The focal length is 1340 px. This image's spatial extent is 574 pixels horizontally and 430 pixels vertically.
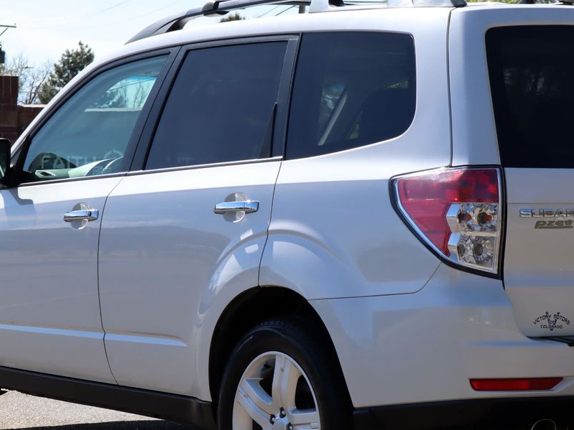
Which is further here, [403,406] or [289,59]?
[289,59]

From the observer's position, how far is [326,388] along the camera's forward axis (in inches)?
185

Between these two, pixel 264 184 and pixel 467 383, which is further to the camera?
pixel 264 184

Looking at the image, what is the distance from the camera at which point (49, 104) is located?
6750 mm

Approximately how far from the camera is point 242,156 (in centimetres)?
540

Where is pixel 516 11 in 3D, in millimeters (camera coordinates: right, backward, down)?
(818, -4765, -729)

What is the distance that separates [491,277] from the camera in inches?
172

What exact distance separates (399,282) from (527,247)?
44 centimetres

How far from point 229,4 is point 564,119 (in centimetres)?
192

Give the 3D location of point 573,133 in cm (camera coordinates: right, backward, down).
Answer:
(100, -463, -28)

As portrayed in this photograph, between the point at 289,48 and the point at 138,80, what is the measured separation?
1061mm

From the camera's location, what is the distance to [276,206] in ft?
16.5

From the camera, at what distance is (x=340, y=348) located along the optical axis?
464cm

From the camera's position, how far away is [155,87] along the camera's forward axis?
6012mm

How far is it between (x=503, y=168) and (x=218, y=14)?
2.05 m

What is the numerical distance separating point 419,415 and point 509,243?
651 mm

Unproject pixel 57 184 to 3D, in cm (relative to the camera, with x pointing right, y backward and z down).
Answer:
(-107, -631, -14)

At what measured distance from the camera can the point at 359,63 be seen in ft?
16.7

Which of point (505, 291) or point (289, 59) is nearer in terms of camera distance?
point (505, 291)

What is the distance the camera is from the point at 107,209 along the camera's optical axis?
19.1 feet

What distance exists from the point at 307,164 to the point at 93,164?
60.1 inches
